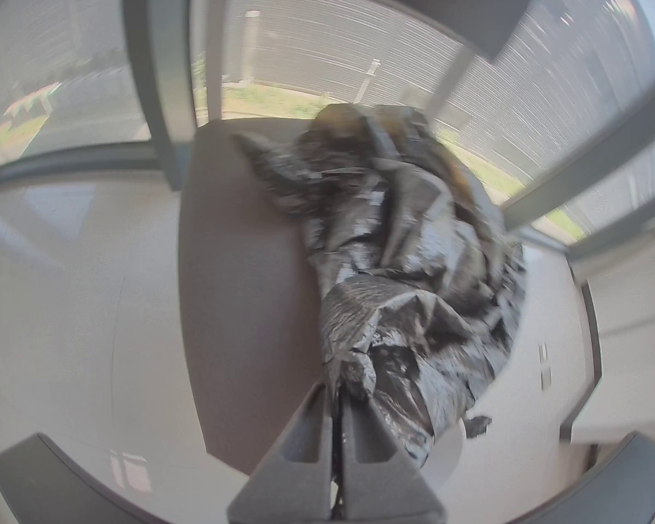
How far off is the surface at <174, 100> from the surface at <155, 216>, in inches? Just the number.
14.1
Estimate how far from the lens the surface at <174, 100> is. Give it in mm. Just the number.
364
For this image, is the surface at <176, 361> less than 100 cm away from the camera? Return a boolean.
true
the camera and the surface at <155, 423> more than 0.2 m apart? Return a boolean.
true
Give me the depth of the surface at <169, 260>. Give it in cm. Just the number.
53.9
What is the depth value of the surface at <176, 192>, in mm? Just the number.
615
